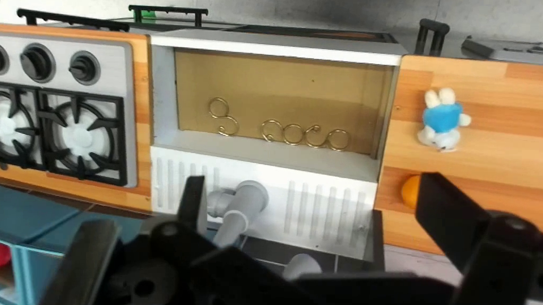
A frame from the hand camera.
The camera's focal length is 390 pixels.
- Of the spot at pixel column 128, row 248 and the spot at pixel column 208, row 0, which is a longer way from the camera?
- the spot at pixel column 208, row 0
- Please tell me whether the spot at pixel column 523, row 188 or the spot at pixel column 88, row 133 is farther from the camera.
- the spot at pixel column 88, row 133
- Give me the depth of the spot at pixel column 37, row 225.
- approx. 0.563 m
